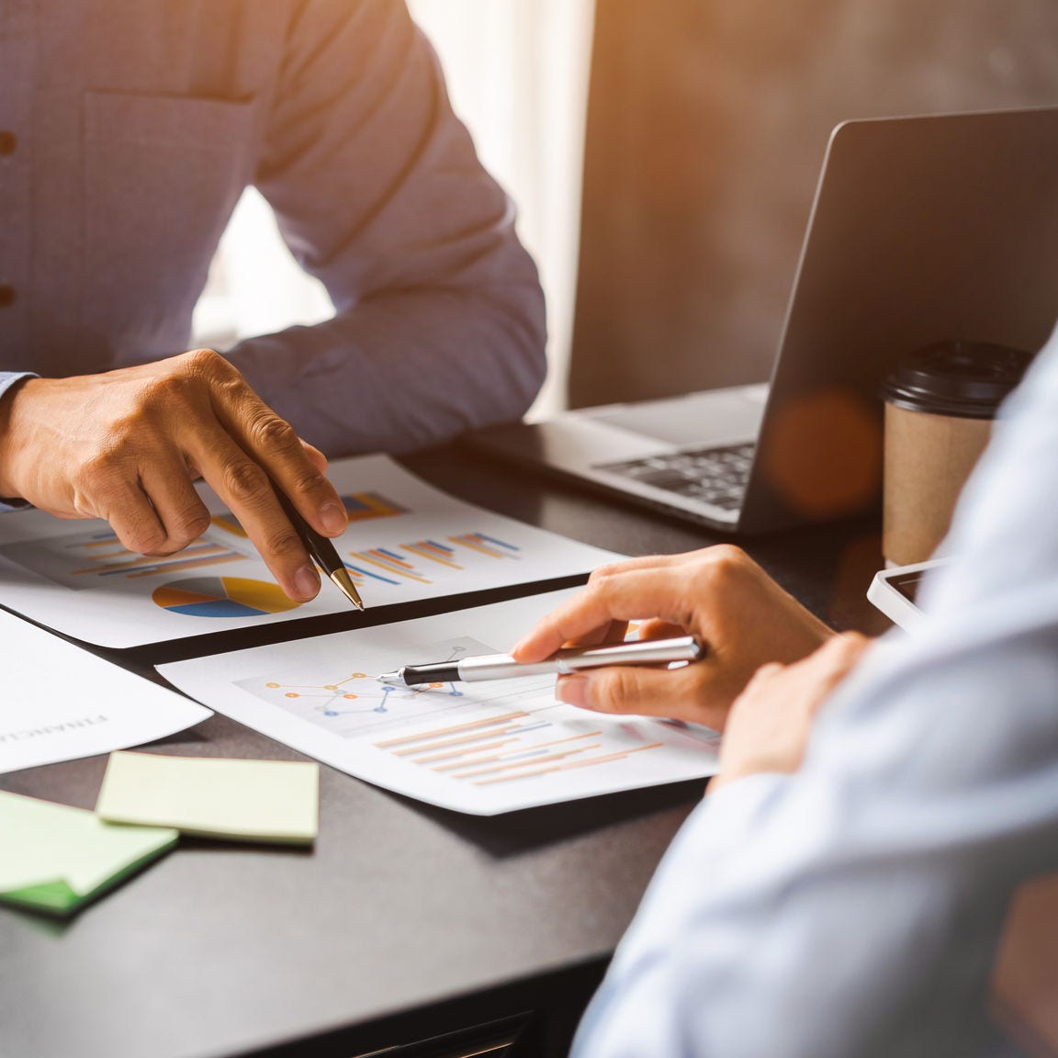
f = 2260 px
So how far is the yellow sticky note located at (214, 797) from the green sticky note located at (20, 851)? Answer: About 7.2cm, straight-line.
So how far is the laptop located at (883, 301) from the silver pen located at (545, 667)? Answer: About 31.5cm, straight-line.
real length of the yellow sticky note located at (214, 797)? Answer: I'd put the yellow sticky note located at (214, 797) at 7.4cm.
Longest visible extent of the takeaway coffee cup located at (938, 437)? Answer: It comes to about 10.6cm.
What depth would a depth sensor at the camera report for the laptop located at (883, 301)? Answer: It's 106.5cm away.
